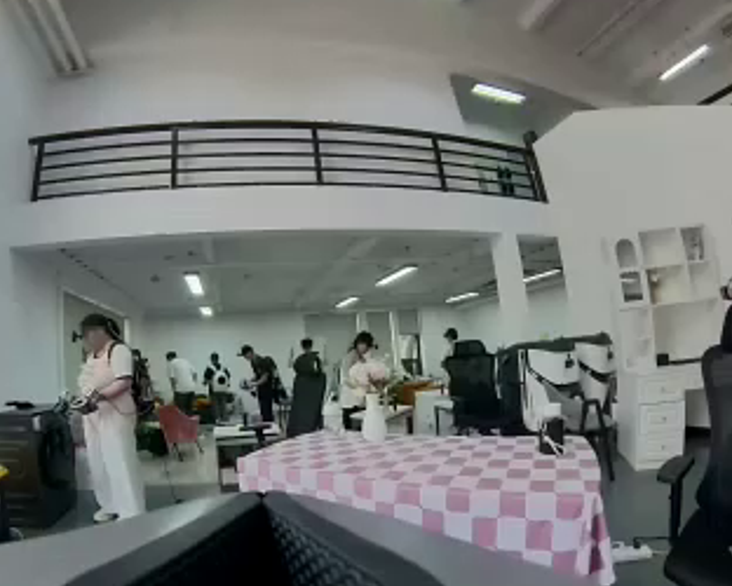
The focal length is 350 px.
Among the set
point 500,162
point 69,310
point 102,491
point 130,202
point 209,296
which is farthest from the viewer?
point 209,296

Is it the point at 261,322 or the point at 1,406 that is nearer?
the point at 1,406

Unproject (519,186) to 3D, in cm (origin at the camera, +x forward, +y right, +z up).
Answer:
(480.1, 210.4, 143.4)

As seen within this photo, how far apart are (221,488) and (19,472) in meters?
1.782

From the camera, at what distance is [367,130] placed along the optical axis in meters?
4.114

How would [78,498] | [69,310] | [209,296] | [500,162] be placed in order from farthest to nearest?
[209,296] > [500,162] > [69,310] > [78,498]

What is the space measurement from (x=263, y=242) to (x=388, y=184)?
5.288ft

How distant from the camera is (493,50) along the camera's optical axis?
4991mm

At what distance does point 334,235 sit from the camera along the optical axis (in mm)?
3654

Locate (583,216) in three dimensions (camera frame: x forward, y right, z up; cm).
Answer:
(403.2, 254.3, 89.3)

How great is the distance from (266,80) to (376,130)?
56.47 inches

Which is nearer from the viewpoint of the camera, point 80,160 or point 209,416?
point 80,160

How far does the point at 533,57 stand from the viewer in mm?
5251

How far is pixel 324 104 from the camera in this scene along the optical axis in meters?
4.032

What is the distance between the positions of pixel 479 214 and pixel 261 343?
4.243 meters

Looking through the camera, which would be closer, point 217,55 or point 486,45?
point 217,55

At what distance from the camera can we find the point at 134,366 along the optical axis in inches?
79.89

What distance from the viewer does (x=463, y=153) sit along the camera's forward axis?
4.609 meters

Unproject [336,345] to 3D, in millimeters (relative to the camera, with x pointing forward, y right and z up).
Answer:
(6671, -536, -995)

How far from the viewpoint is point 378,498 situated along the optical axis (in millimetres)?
953

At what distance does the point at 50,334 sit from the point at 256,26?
14.796 ft

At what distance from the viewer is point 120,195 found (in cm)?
278.1

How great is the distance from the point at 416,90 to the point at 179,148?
316.6cm
